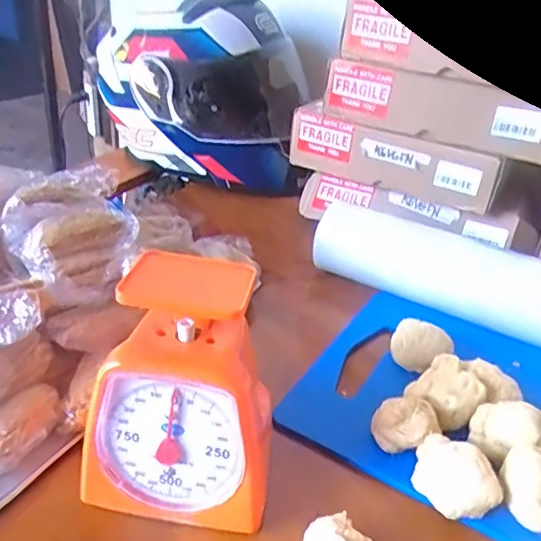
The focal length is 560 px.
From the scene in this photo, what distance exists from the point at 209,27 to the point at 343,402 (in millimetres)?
518

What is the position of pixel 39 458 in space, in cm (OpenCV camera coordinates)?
(-16.5, 13.4, 39.8)

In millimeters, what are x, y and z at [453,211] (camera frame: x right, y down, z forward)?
(227, -73, 697)

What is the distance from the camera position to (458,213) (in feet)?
2.279

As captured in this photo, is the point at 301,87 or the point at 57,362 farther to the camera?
the point at 301,87

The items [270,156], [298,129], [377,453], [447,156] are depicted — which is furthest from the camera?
[270,156]

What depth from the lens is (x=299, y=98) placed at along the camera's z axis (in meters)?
0.812

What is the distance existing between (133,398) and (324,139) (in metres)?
0.475

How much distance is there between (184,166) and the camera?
804 millimetres

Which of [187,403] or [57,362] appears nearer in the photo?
[187,403]

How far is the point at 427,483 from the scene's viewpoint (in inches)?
15.39

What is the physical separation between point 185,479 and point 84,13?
111.3cm

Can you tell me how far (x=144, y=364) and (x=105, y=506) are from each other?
0.112 m

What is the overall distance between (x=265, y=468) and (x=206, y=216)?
48.6cm

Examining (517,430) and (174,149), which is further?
(174,149)

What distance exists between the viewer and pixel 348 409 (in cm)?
46.9

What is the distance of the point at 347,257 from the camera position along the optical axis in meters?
0.641

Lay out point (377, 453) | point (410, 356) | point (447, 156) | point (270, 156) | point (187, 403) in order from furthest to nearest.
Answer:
point (270, 156), point (447, 156), point (410, 356), point (377, 453), point (187, 403)

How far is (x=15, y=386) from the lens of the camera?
41.0cm

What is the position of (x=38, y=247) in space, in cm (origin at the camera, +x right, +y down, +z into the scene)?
(-18.2, -1.8, 44.0)

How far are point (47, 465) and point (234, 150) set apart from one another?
0.515 metres

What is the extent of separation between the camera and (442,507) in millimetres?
379

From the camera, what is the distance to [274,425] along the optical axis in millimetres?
440
